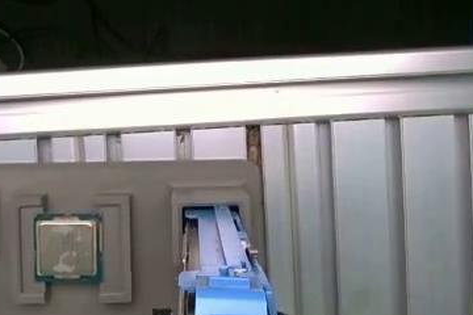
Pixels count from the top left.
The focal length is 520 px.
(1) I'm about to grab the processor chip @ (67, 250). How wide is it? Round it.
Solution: 3 centimetres.
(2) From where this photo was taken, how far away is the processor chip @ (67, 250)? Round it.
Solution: 28 centimetres.
